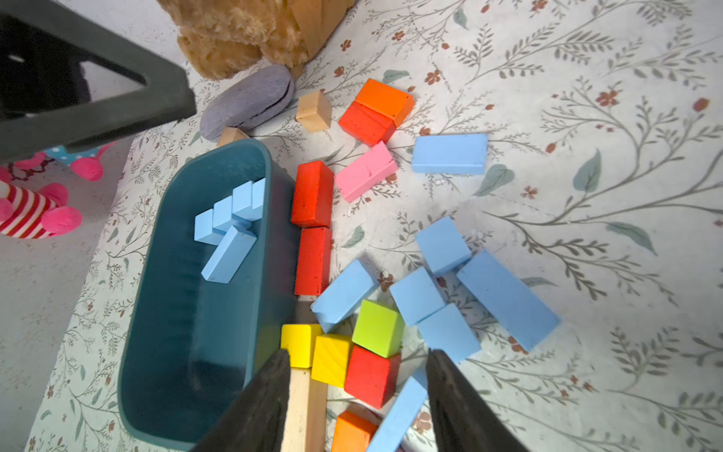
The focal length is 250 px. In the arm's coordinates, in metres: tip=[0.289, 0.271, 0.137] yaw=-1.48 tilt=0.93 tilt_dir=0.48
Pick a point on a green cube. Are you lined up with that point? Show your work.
Green cube: at (380, 322)
Spot straight below the gripper: (430, 347)
Gap right in the image ≈ -0.029 m
Gap up in the image ≈ 0.017 m
Image right, in the arm's axes = (cos(yaw), sin(yaw)) = (cos(-1.48), sin(-1.48)) = (0.091, -0.996)
Image up, in the arm's axes = (-sin(yaw), cos(yaw)) = (0.996, 0.091)
Move = gap right × image right + gap up × image up = -0.029 × (0.091, -0.996) + 0.017 × (0.996, 0.091) = (0.014, 0.030) m
New position = tip + move = (0.289, 0.271) + (0.014, 0.030) = (0.303, 0.301) m
Distance to move = √(0.014² + 0.030²) = 0.033 m
Lined up (within 0.02 m)? 0.033 ≥ 0.02, so no
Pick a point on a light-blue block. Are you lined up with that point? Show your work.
Light-blue block: at (503, 294)
Spot straight below the gripper: (430, 347)
Gap right in the image ≈ 0.055 m
Gap up in the image ≈ 0.033 m
Image right, in the arm's axes = (cos(yaw), sin(yaw)) = (cos(-1.48), sin(-1.48)) = (0.091, -0.996)
Image up, in the arm's axes = (-sin(yaw), cos(yaw)) = (0.996, 0.091)
Move = gap right × image right + gap up × image up = 0.055 × (0.091, -0.996) + 0.033 × (0.996, 0.091) = (0.038, -0.052) m
New position = tip + move = (0.289, 0.271) + (0.038, -0.052) = (0.327, 0.219) m
Distance to move = √(0.038² + (-0.052)²) = 0.064 m
Lined up (within 0.02 m)? 0.064 ≥ 0.02, so no
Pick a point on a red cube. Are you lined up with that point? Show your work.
Red cube: at (372, 372)
Spot straight below the gripper: (430, 347)
Gap right in the image ≈ -0.034 m
Gap up in the image ≈ -0.015 m
Image right, in the arm's axes = (cos(yaw), sin(yaw)) = (cos(-1.48), sin(-1.48)) = (0.091, -0.996)
Image up, in the arm's axes = (-sin(yaw), cos(yaw)) = (0.996, 0.091)
Move = gap right × image right + gap up × image up = -0.034 × (0.091, -0.996) + (-0.015) × (0.996, 0.091) = (-0.018, 0.032) m
New position = tip + move = (0.289, 0.271) + (-0.018, 0.032) = (0.271, 0.303) m
Distance to move = √((-0.018)² + 0.032²) = 0.037 m
Lined up (within 0.02 m)? 0.037 ≥ 0.02, so no
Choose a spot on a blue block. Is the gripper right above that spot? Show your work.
Blue block: at (450, 154)
Spot straight below the gripper: (430, 347)
Gap right in the image ≈ 0.034 m
Gap up in the image ≈ 0.142 m
Image right, in the arm's axes = (cos(yaw), sin(yaw)) = (cos(-1.48), sin(-1.48)) = (0.091, -0.996)
Image up, in the arm's axes = (-sin(yaw), cos(yaw)) = (0.996, 0.091)
Move = gap right × image right + gap up × image up = 0.034 × (0.091, -0.996) + 0.142 × (0.996, 0.091) = (0.145, -0.021) m
New position = tip + move = (0.289, 0.271) + (0.145, -0.021) = (0.434, 0.250) m
Distance to move = √(0.145² + (-0.021)²) = 0.147 m
Lined up (within 0.02 m)? 0.147 ≥ 0.02, so no
